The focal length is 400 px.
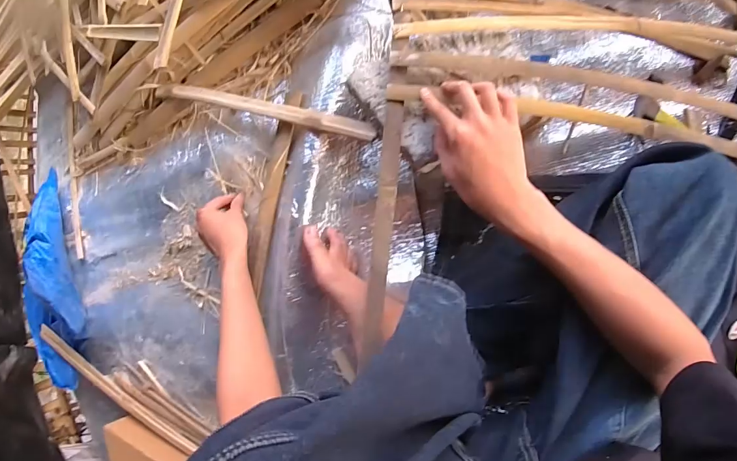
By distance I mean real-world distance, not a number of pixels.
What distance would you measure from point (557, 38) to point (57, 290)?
1095 mm

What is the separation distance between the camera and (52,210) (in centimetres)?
78.8

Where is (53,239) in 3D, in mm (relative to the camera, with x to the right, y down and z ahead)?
(-748, 39, 737)

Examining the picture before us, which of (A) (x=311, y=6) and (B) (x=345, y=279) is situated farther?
(A) (x=311, y=6)

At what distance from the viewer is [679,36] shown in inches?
13.54

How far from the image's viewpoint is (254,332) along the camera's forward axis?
1.508 ft

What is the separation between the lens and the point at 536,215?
0.35 meters

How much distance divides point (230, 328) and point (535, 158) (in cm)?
43.7

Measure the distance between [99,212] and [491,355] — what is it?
0.86 meters

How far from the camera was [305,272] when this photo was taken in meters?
0.57

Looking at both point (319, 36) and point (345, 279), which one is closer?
point (345, 279)

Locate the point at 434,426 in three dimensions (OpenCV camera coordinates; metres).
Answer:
(0.044, 0.130, 0.240)

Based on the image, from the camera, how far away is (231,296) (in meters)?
0.48

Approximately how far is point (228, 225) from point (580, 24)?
21.18 inches

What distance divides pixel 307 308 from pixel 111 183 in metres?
0.56

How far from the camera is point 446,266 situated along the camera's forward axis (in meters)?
0.52

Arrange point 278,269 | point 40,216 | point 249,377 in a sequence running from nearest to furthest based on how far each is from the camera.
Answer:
point 249,377
point 278,269
point 40,216

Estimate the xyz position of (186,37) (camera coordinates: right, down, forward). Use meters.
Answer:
(-0.322, -0.338, 0.597)

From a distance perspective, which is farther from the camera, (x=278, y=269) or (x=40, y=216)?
(x=40, y=216)

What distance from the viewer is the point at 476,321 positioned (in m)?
0.45

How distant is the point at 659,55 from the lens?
0.41m

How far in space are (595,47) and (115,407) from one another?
1250 mm

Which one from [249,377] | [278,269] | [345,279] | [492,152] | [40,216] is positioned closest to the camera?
[492,152]
